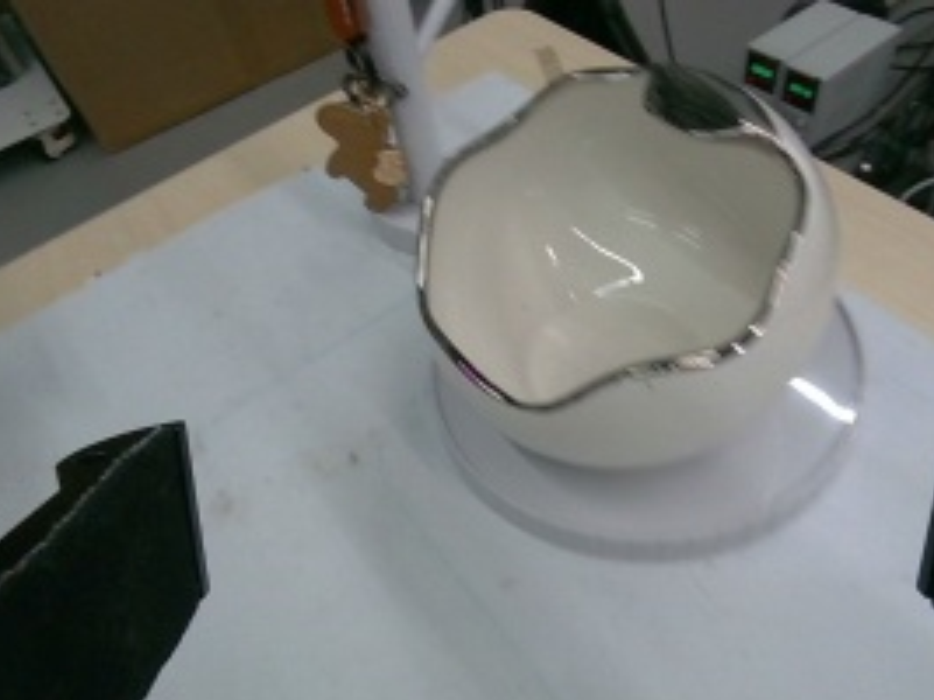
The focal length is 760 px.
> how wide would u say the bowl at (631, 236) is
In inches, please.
4.7 inches.
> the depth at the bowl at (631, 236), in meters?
0.287 meters.
